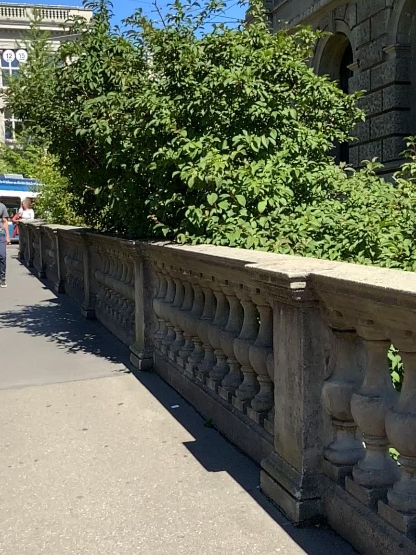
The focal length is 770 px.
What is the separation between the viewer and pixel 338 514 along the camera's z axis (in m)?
3.00

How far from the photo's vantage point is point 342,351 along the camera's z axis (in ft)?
10.4

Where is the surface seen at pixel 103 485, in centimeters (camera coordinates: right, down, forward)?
(-50, 101, 367)

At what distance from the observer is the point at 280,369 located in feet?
11.0

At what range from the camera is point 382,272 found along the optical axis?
8.65 feet

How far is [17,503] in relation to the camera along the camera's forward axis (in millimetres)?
3481

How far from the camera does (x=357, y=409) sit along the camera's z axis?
2.87m

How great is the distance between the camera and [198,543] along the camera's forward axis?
3007mm

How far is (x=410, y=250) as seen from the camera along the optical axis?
4.79 metres

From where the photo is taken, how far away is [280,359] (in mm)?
3342
